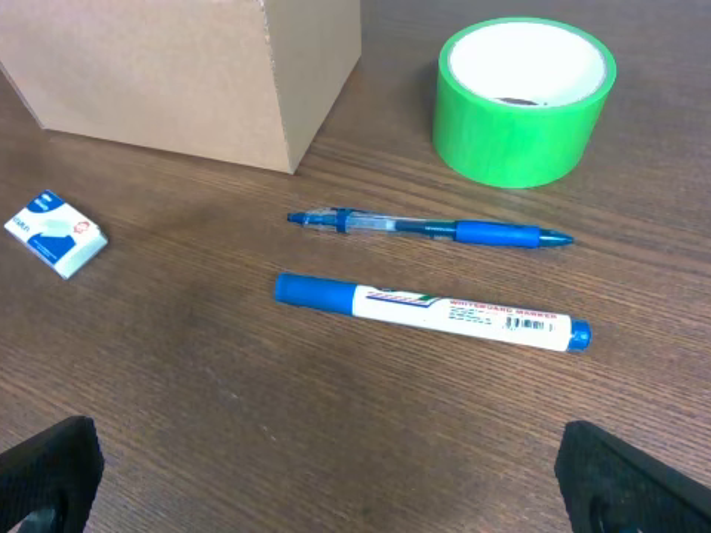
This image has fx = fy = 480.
L/R of the tape roll w.r.t. gripper	right
hand move to the cardboard box @ [205, 79]	left by 6.6 centimeters, up by 5.6 centimeters, forward by 19.1 centimeters
wrist image vertical delta from the gripper axis to the tape roll	up by 5.9 centimeters
end effector approach distance the tape roll	24.4 centimeters
